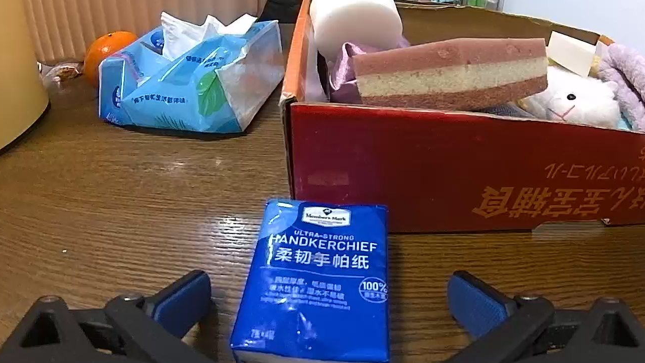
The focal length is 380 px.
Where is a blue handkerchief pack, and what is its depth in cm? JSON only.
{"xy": [317, 284], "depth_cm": 13.0}
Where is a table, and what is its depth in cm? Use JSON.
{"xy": [82, 209], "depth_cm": 19.2}
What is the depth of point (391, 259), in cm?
17.3
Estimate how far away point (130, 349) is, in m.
0.073
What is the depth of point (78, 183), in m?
0.209
